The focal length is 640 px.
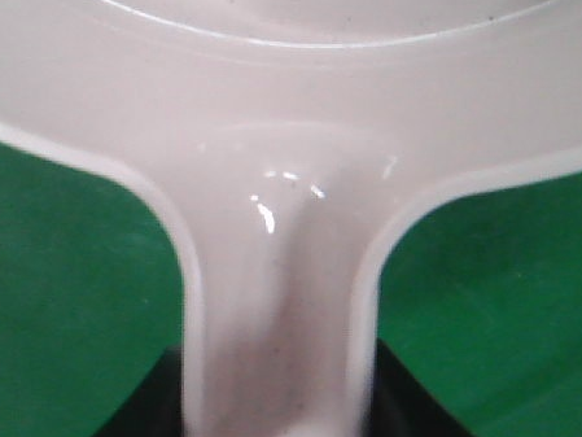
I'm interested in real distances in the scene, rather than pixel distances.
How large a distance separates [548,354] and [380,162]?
0.12 m

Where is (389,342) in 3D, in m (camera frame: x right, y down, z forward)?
(0.033, 0.042, 0.217)

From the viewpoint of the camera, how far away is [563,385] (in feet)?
0.70

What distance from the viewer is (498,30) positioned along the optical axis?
132mm

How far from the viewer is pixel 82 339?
24.4 cm

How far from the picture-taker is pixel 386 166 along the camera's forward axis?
0.385 ft

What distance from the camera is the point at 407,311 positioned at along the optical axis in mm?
211

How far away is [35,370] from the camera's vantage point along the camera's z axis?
0.26 meters

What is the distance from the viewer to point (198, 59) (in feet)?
0.44

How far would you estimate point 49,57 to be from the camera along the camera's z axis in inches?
4.99

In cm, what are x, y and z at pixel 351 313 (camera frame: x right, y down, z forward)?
(1.0, 1.5, 10.2)

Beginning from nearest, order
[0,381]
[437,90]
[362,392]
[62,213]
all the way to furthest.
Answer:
[362,392]
[437,90]
[62,213]
[0,381]

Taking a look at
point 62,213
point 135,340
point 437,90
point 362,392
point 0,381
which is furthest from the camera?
point 0,381

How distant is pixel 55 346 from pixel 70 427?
47 millimetres

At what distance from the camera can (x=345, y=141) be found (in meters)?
0.12

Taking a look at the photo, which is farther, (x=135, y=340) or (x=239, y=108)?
(x=135, y=340)

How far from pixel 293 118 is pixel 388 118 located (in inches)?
0.72

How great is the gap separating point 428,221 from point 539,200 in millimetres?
31

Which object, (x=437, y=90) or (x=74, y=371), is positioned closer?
(x=437, y=90)

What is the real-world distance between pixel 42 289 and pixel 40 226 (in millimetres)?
28

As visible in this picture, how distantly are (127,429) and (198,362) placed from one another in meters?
0.02

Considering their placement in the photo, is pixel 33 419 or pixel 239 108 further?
pixel 33 419

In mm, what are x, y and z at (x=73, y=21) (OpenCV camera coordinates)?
(-45, -40, 131)
